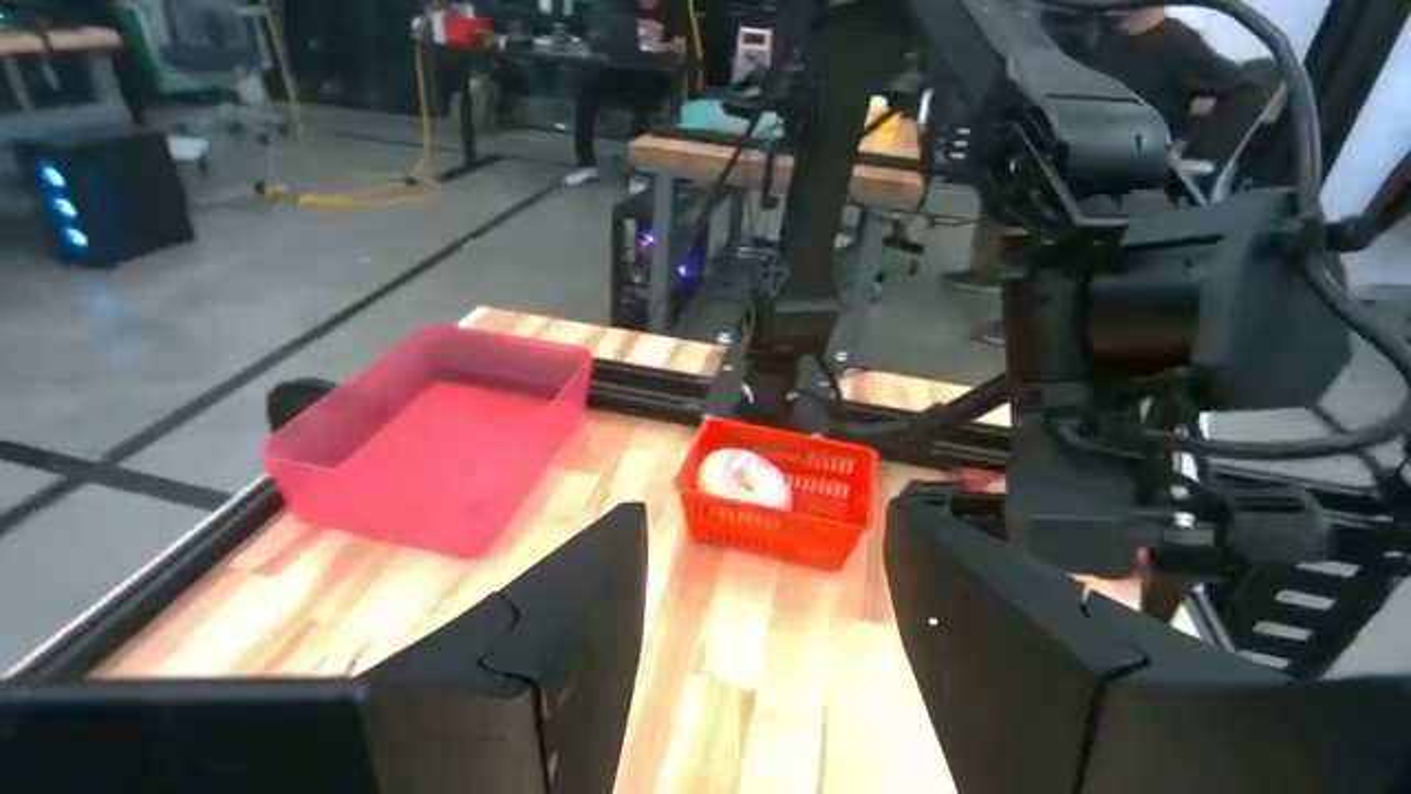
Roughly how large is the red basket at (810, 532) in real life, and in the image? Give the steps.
Real size ≈ 16.2 cm
Edges: (679, 474), (871, 512)
Size in the image = √((871 − 679)² + (512 − 474)²) = 196 px
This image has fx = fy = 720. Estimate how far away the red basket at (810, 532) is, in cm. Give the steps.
Depth = focal length × real size ÷ size in the image = 720 × 16.2 ÷ 196 = 59.5 cm
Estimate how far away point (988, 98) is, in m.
0.351
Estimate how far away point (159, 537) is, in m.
1.794
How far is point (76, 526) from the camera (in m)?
1.807
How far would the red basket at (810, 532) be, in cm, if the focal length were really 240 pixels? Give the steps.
Depth = focal length × real size ÷ size in the image = 240 × 16.2 ÷ 196 = 19.8 cm
